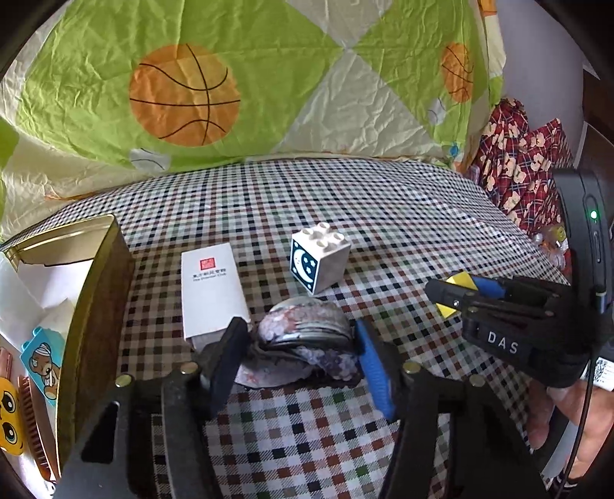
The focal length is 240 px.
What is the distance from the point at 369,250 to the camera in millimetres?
220

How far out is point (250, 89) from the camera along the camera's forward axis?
250 mm

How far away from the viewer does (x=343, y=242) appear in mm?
163

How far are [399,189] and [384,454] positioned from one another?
13.53 inches

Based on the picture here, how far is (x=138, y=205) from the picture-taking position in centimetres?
25.2

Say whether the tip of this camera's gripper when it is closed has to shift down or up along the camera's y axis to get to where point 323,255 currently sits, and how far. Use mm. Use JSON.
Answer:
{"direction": "up", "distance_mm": 39}

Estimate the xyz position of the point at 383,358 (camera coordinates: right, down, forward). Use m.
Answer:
(0.032, 0.036, 0.080)

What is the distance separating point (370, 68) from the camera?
273 mm

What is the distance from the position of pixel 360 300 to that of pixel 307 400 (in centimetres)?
8.7

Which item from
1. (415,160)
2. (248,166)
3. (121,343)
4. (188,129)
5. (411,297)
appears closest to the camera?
(121,343)

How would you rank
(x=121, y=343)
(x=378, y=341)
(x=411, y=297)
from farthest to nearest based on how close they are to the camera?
1. (x=411, y=297)
2. (x=121, y=343)
3. (x=378, y=341)

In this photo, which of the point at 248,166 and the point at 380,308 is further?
the point at 248,166

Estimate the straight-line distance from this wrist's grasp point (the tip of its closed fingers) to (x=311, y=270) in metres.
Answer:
0.045

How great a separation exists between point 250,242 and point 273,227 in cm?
3.2

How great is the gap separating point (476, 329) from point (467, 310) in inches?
0.70

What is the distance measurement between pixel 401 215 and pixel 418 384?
255 mm

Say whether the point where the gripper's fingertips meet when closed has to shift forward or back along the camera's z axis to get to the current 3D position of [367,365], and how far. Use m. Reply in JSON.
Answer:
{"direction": "back", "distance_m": 0.039}

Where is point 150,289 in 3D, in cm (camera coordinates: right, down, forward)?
(-12.2, 2.2, 16.3)

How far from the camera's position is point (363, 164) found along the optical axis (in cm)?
38.4

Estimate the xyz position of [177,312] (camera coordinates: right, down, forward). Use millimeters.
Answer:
(-90, 37, 152)

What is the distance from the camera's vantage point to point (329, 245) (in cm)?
16.0

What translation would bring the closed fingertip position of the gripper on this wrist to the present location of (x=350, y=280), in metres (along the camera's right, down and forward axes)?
(0.042, -0.020, 0.060)

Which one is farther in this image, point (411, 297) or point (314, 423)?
point (411, 297)

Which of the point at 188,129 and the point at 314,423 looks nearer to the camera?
the point at 314,423

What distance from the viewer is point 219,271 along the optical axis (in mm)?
151

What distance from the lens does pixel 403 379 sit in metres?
0.069

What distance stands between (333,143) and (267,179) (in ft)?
0.479
